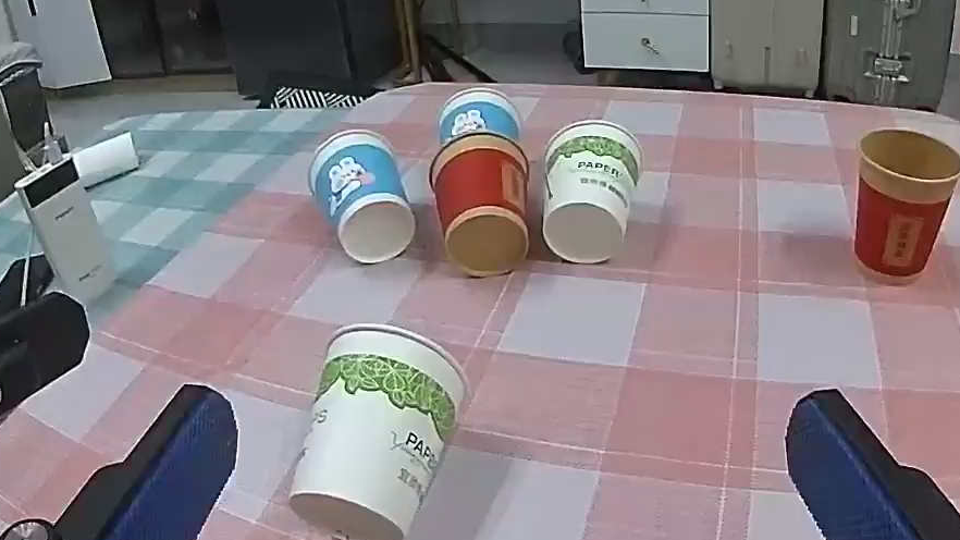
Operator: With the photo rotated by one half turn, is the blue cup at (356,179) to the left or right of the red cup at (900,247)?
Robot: right
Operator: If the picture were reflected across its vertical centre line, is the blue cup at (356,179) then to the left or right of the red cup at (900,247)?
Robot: right
